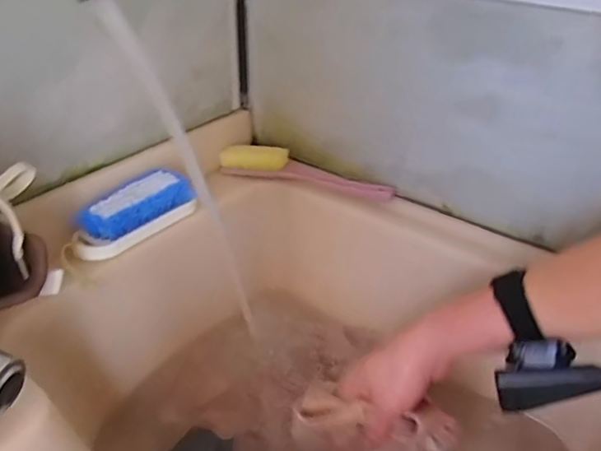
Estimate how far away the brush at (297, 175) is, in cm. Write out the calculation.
Edge pixels: (220, 157), (393, 188)
True size parallel to the image plane ≈ 22.8 cm
Apparent size = √((393 - 220)² + (188 - 157)²) = 176 px
Focal length ≈ 520 px
Distance from the camera = focal length · true size / apparent size = 520 · 22.8 / 176 = 67.4 cm
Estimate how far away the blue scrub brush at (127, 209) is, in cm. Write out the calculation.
Edge pixels: (72, 246), (190, 181)
True size parallel to the image plane ≈ 14.9 cm
Apparent size = √((190 - 72)² + (246 - 181)²) = 135 px
Distance from the camera = focal length · true size / apparent size = 520 · 14.9 / 135 = 57.4 cm
